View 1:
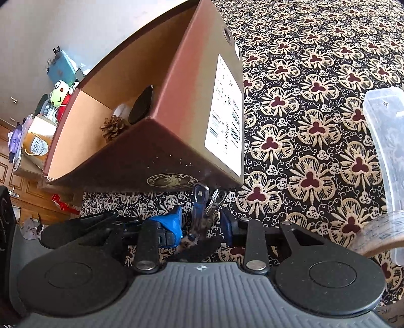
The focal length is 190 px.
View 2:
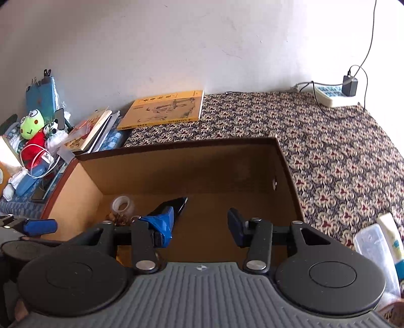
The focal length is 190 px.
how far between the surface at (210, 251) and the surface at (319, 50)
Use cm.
~63.7 centimeters
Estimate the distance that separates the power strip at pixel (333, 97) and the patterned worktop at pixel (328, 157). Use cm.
~25.2 centimeters
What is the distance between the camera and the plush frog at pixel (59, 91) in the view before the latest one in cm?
~61.7 centimeters
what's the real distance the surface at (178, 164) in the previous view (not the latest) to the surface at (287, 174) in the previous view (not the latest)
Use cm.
~9.3 centimeters
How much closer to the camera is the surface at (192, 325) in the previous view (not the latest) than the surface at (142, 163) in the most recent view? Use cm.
24.1 centimeters
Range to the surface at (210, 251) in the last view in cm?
~23.9 centimeters
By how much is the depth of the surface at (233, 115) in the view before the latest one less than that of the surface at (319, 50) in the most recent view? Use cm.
27.7 centimeters
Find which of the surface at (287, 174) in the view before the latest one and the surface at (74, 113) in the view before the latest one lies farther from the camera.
The surface at (74, 113) in the view before the latest one
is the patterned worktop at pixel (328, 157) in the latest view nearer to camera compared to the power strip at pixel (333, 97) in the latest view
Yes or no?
Yes
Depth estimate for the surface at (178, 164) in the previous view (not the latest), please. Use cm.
~12.0 centimeters
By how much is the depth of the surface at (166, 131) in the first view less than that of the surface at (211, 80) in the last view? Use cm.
47.8 centimeters
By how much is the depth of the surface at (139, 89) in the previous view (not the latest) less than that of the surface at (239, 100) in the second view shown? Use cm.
21.6 centimeters
